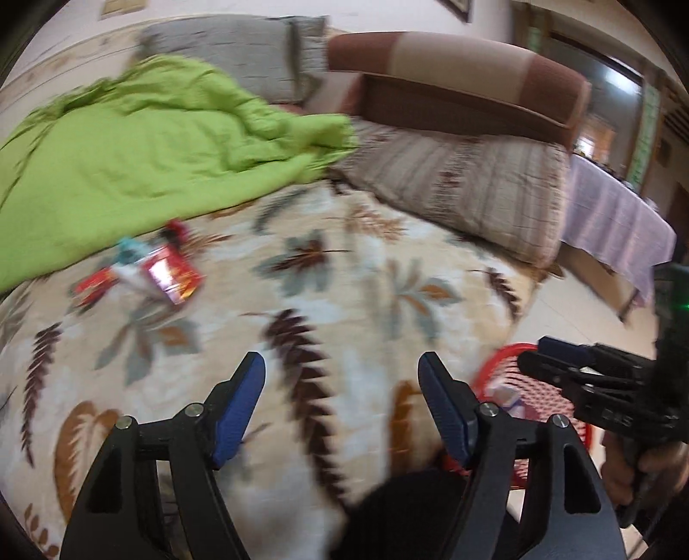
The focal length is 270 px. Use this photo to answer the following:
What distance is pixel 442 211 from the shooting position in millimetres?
510

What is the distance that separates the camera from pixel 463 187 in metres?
0.498

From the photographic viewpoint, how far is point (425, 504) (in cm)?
16.0

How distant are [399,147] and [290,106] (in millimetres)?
450

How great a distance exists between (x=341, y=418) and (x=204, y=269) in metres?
0.278

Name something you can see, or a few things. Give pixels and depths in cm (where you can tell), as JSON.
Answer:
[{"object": "leaf-patterned bedspread", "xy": [370, 276], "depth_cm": 37.0}, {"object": "brown headboard", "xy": [452, 73], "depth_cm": 49.9}, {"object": "basket", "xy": [510, 351], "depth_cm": 28.5}, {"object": "crumpled green blanket", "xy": [142, 147], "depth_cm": 41.1}, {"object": "lilac cloth", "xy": [616, 224]}, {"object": "striped pillow", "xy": [465, 190], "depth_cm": 49.4}]

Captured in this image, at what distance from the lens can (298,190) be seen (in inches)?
23.54

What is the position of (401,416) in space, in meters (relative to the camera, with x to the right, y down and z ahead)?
(0.057, 0.124, 0.229)

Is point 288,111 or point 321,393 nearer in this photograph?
point 321,393

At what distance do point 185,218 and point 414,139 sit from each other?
615 mm

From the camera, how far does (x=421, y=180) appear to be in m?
0.547

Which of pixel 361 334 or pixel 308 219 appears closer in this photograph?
pixel 361 334

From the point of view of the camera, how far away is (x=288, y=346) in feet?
0.884

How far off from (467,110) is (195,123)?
2.377ft

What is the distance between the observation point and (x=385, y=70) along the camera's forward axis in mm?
636

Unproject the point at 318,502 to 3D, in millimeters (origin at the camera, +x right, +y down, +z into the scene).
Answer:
(-20, 173, 161)

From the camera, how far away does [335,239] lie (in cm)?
44.7

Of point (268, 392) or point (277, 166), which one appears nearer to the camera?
point (268, 392)
